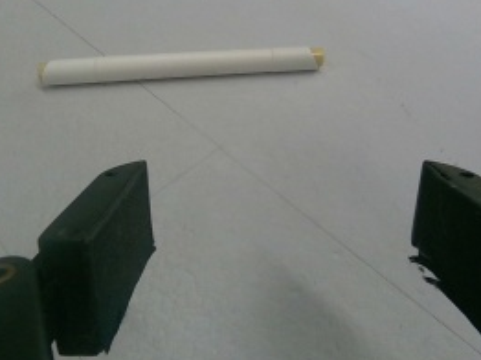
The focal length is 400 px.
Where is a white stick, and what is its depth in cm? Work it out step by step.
Pixel: (180, 63)
Edge pixels: (39, 74), (324, 56)
Apparent span = √((324 − 39)² + (74 − 56)²) = 286 px
Real span ≈ 14.8 cm
Depth = focal length × real span / apparent span = 400 × 14.8 / 286 = 20.7 cm
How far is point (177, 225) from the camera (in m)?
0.158
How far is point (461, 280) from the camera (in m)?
0.084
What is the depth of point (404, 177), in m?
0.178
